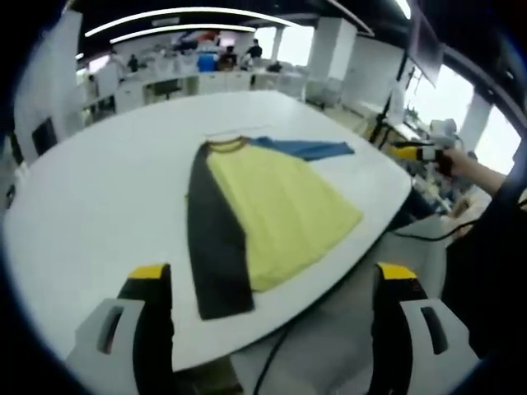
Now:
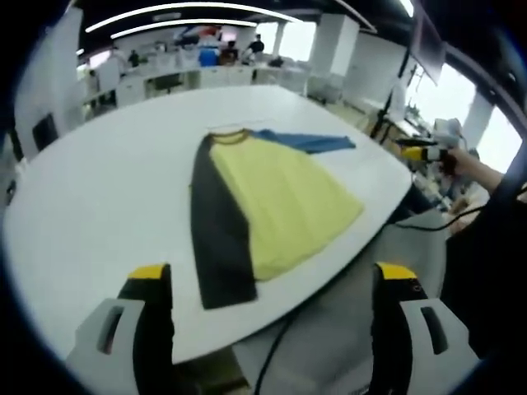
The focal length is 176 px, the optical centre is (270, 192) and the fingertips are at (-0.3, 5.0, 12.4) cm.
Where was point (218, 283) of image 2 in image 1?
[215, 293]
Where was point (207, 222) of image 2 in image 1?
[204, 232]
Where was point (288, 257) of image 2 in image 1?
[285, 267]
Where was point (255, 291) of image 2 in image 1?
[253, 301]
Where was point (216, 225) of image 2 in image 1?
[212, 234]
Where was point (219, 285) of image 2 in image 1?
[216, 295]
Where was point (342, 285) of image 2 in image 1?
[340, 294]
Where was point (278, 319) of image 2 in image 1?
[276, 330]
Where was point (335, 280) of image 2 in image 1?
[333, 290]
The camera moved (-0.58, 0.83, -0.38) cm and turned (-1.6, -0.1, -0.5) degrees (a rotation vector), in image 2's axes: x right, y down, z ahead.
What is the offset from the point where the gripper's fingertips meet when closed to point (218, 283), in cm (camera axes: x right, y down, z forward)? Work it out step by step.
Same point in image 1: (215, 293)
Lens distortion: too large to triangulate
Depth by eye ≈ 23.5 cm
Right of the camera ≈ -8.0 cm
Down from the camera ≈ 13.9 cm
Offset = (right, down, depth) - fingertips = (-8.0, 13.9, 23.5) - (-0.3, 5.0, 12.4) = (-7.7, 8.9, 11.1) cm
Would closing now pinch that exact spot? no
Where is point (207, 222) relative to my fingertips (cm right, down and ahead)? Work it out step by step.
Same point in image 1: (204, 232)
Lens distortion: small
Without the rotation = (204, 232) rotated by (1.6, 0.1, 0.5) degrees = (204, 226)
Shift in y = 226 - 222 = 4 px, too small to triangulate
Depth by eye ≈ 30.1 cm
Right of the camera ≈ -11.4 cm
Down from the camera ≈ 5.4 cm
Offset = (right, down, depth) - fingertips = (-11.4, 5.4, 30.1) - (-0.3, 5.0, 12.4) = (-11.1, 0.4, 17.7) cm
Would closing now pinch that exact spot? no
